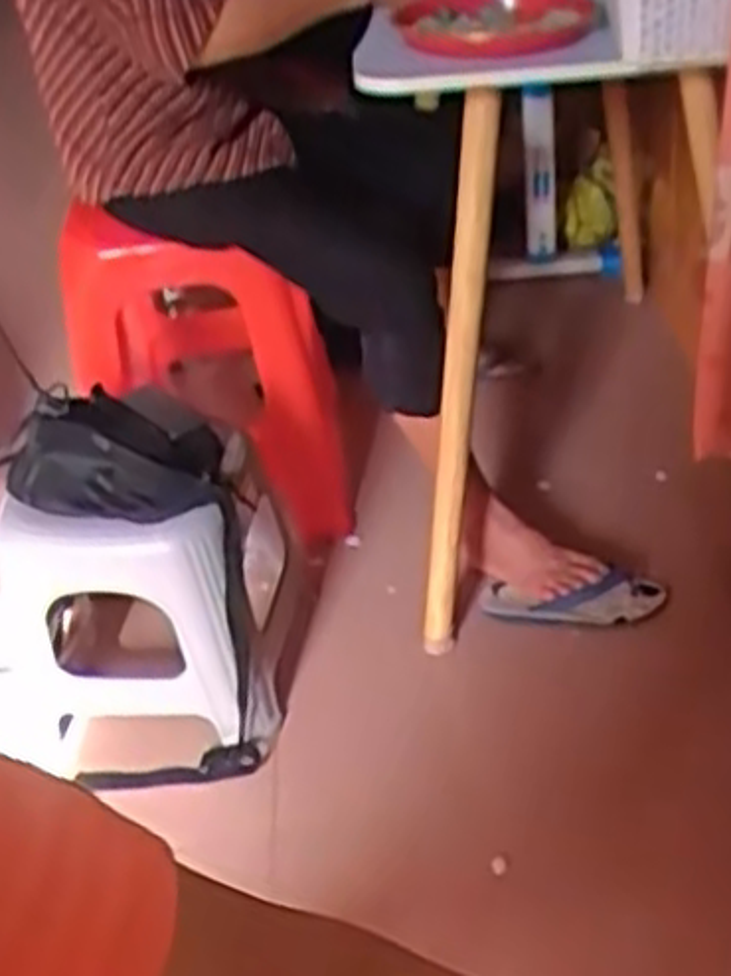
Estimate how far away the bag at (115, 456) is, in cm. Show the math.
Opposite edges: (6, 473), (228, 494)
Real span ≈ 23.9 cm
Apparent span = √((228 - 6)² + (494 - 473)²) = 223 px
Focal length ≈ 1210 px
Depth = focal length · real span / apparent span = 1210 · 23.9 / 223 = 129.7 cm
